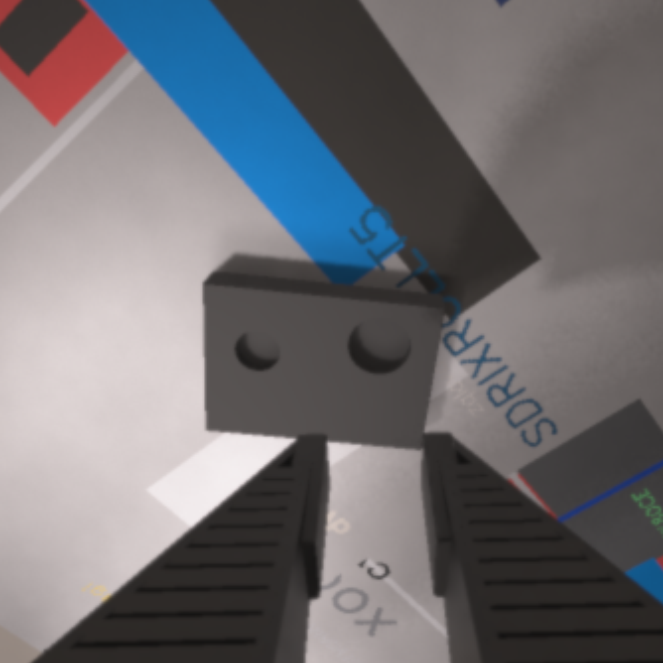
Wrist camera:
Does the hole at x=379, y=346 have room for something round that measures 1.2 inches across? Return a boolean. False
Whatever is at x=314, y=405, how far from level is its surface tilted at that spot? 0 degrees
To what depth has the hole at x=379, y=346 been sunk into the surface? 0.2 inches
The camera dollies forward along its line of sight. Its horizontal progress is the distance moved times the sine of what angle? 26 degrees
